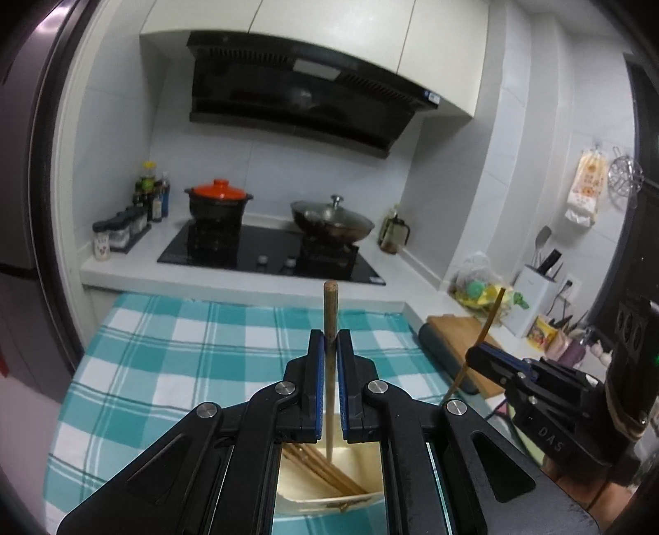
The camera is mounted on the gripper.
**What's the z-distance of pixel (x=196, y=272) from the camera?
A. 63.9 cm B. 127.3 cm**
A

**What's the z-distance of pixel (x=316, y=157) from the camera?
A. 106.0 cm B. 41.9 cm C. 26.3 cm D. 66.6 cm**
A

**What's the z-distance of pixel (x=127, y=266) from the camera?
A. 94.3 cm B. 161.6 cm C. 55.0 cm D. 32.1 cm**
C

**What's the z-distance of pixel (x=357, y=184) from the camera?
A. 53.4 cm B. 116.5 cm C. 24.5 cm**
B

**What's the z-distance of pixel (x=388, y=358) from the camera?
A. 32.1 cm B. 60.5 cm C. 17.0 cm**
B

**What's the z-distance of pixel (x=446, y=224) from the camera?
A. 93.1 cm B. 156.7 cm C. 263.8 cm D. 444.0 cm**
A

